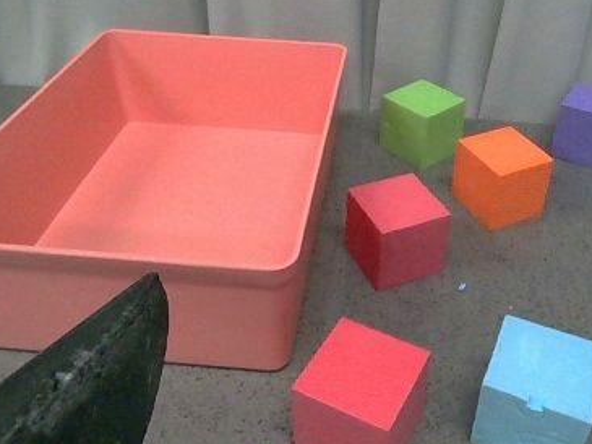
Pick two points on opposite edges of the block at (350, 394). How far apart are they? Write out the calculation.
True span ≈ 7.4 cm
Edge pixels: (304, 371), (416, 427)
Span in pixels = √((416 − 304)² + (427 − 371)²) = 125 px
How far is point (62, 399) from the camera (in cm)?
7.0
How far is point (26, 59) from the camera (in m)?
0.756
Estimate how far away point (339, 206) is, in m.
0.591
